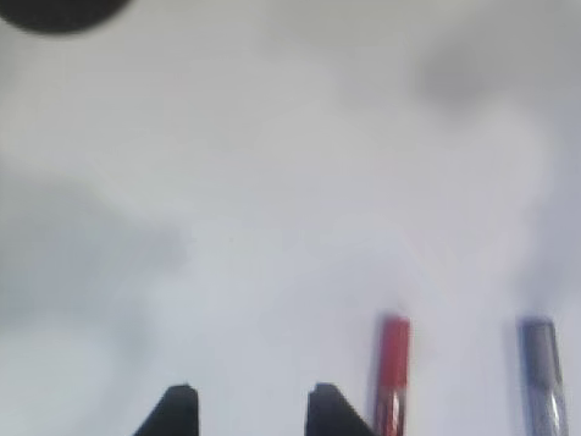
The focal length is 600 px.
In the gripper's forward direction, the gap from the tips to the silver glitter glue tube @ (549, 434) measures 0.132m.
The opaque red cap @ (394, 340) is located 0.168m from the end effector's fingertips.
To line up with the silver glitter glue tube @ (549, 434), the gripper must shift right.
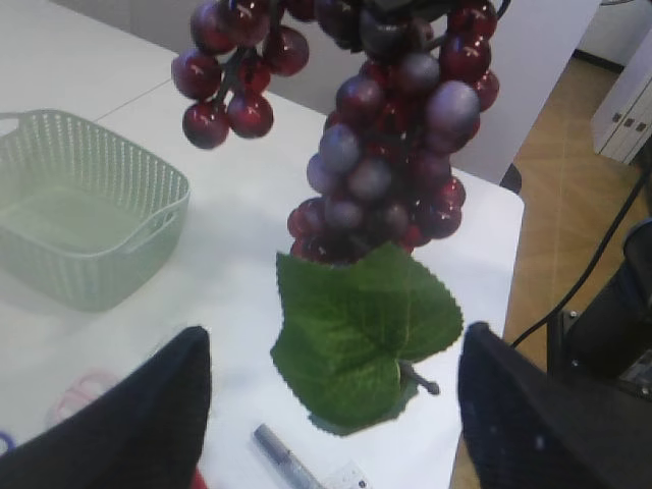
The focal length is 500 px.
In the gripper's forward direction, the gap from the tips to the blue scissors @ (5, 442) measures 0.188m.
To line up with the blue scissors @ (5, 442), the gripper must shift left.
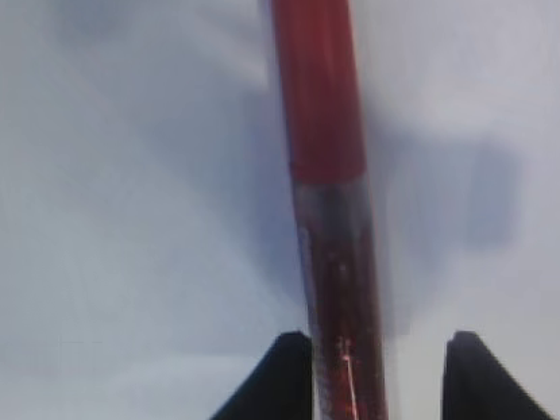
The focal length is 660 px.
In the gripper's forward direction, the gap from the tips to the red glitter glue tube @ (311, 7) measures 0.006m.
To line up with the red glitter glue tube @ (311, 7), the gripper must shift left.
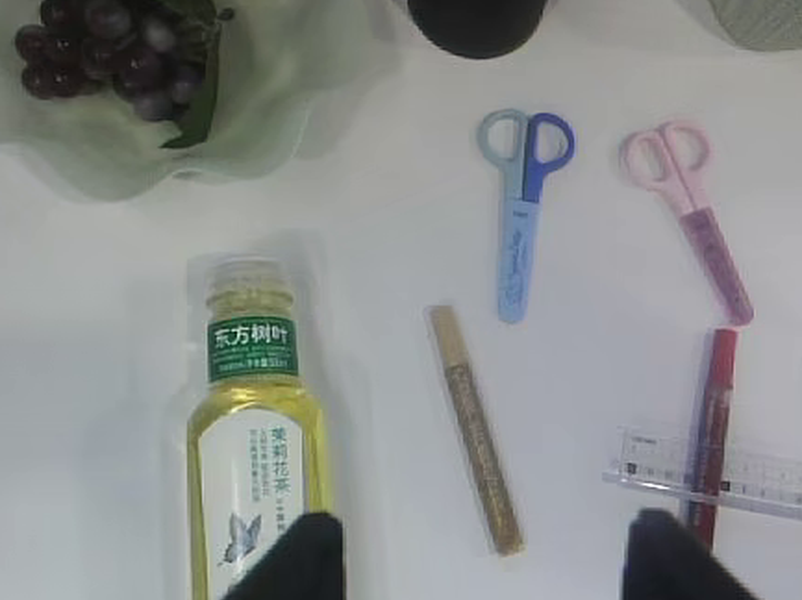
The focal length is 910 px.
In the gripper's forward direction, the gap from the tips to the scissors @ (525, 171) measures 0.397m.
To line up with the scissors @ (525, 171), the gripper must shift right.
